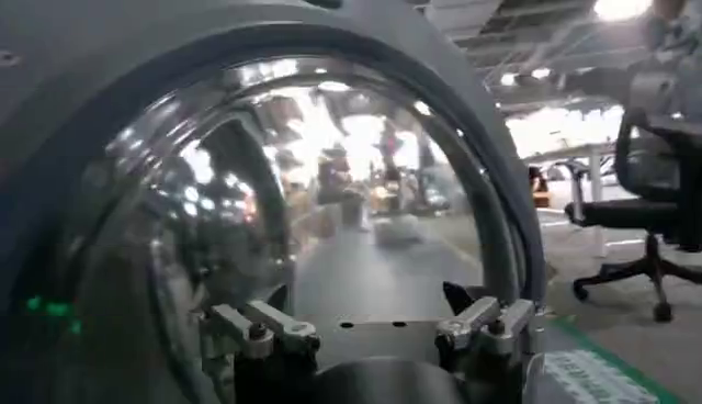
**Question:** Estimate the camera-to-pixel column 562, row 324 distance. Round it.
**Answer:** Maybe 1.6 m.

